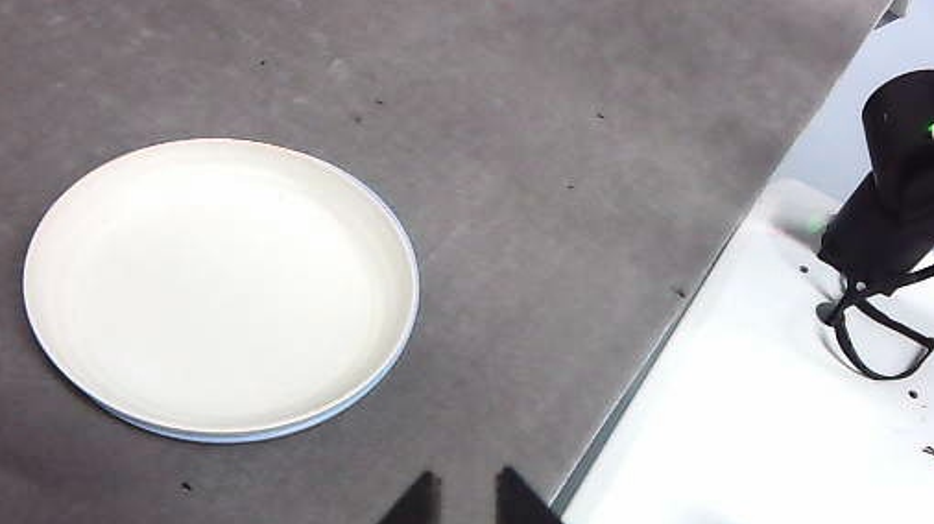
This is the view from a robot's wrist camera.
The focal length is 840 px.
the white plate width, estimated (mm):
209
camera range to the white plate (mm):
488
